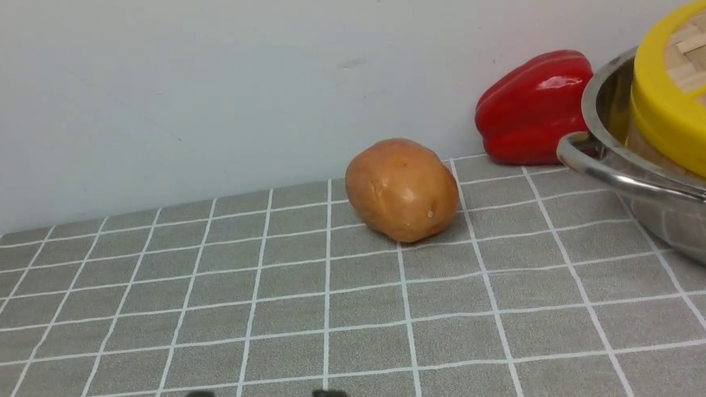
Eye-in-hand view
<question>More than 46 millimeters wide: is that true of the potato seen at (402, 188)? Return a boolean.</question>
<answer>true</answer>
